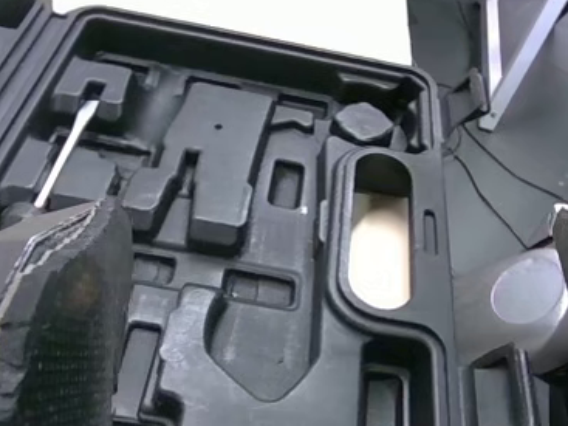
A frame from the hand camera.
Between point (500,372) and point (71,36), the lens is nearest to point (500,372).
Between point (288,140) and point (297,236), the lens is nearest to point (297,236).
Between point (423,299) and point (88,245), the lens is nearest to point (88,245).
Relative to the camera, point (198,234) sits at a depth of 251 millimeters.
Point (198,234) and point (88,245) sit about 173 millimeters from each other.
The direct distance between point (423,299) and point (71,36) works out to 212 millimeters.
